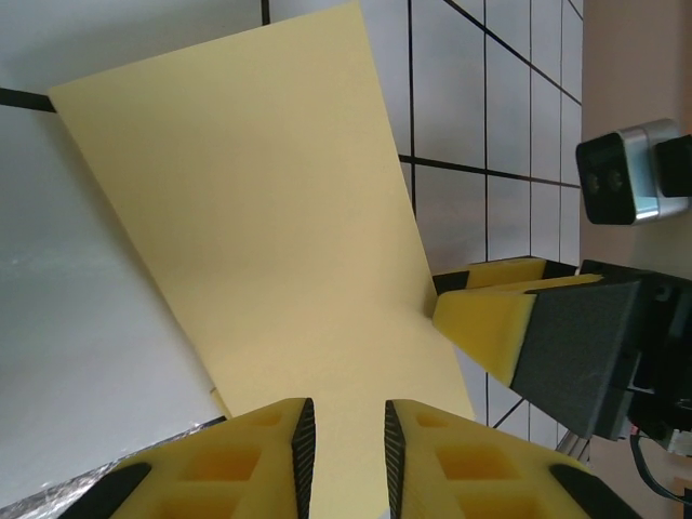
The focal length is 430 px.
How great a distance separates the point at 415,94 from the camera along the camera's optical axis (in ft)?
0.773

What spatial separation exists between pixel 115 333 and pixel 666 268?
8.15 inches

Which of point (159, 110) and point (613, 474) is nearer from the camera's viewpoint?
point (159, 110)

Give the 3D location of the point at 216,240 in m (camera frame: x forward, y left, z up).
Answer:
(0.129, 0.038, 0.006)

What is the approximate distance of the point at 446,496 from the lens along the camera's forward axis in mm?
56

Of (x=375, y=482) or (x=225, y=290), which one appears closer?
(x=225, y=290)

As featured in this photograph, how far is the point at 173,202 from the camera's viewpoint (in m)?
0.121

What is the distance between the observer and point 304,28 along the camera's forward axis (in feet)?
0.434

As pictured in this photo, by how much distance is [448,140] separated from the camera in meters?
0.266

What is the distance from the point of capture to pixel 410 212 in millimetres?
167

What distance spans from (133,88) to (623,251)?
0.617 meters

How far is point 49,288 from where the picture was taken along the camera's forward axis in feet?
0.356

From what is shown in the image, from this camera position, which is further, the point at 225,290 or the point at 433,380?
the point at 433,380

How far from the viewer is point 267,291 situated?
140 mm

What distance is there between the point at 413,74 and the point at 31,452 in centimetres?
22.9

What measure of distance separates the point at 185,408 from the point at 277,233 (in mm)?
64

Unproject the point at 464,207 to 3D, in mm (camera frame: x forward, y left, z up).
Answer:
(287, -81, 37)

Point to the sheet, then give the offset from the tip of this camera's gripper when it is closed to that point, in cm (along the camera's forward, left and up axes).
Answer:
(270, 216), offset (4.3, 2.5, 4.9)
